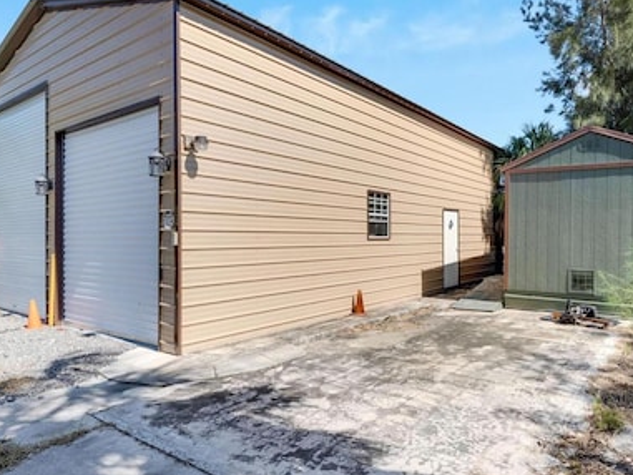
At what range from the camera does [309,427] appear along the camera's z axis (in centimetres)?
320

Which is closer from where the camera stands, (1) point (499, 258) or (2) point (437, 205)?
(2) point (437, 205)

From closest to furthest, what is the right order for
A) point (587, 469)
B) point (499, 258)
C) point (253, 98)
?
1. point (587, 469)
2. point (253, 98)
3. point (499, 258)

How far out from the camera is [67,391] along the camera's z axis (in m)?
4.39

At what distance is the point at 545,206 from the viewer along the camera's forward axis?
727 cm

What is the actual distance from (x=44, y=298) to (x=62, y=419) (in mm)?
4831

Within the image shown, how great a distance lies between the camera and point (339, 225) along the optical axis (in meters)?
7.61

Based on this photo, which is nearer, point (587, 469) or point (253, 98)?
point (587, 469)

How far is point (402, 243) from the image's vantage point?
29.9 ft

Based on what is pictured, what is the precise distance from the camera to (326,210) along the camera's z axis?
734 centimetres

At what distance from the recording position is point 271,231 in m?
6.39

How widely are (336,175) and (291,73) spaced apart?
176cm

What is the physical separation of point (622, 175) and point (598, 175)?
34cm

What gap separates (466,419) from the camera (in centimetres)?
312

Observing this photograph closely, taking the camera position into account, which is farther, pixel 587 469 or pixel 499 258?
pixel 499 258

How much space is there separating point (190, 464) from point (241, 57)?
4.92 meters

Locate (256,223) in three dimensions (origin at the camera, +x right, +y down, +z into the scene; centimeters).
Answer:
(-77, -19, 618)

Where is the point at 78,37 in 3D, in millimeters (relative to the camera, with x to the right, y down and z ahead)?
(-3432, -2952, 7098)

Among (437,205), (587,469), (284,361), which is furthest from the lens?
(437,205)

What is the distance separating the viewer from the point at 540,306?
7.28 meters

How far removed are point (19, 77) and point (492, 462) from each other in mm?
9787

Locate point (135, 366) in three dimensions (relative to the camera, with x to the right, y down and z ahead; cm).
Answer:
(-191, 140, 504)

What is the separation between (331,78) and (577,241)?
496 centimetres
